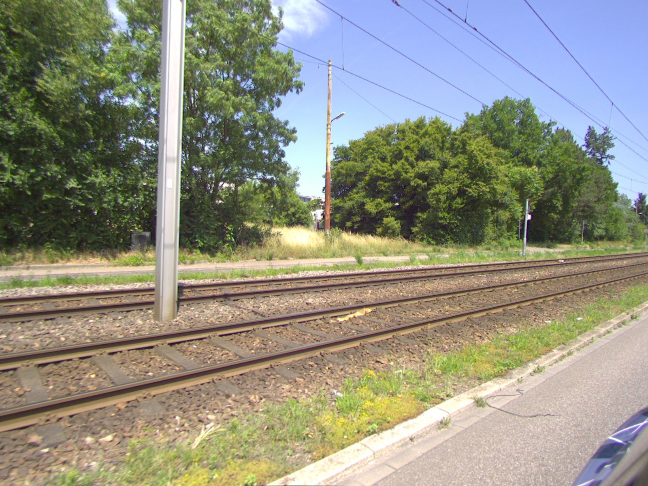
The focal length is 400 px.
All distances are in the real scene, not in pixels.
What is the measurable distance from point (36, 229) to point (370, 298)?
40.8 ft

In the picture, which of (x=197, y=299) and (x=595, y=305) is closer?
(x=197, y=299)

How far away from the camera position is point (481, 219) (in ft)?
121

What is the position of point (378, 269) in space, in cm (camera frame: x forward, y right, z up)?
(1496, 197, -92)

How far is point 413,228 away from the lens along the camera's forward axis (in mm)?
35509

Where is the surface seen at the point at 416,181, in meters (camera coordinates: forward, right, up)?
(33.41, 7.57, 4.83)

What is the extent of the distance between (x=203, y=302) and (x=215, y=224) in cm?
1113

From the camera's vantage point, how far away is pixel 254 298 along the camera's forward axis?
8.27m

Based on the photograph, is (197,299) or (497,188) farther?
(497,188)

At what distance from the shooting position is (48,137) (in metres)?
12.5

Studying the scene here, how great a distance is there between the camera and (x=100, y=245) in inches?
594

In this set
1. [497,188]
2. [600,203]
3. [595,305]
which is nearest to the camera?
[595,305]

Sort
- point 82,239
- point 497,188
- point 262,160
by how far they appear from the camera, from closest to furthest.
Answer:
point 82,239 → point 262,160 → point 497,188

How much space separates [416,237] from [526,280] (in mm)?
22583

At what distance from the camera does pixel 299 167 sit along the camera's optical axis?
72.0 ft

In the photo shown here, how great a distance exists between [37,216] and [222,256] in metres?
7.21

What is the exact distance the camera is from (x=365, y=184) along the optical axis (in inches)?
1492

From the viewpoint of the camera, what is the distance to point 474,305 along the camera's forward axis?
28.9ft

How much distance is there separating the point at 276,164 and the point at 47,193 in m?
11.0

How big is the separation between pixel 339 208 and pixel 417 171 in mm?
11876

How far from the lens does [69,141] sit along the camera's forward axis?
530 inches

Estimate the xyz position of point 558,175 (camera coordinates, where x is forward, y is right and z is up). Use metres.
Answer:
(51.57, 28.87, 8.07)
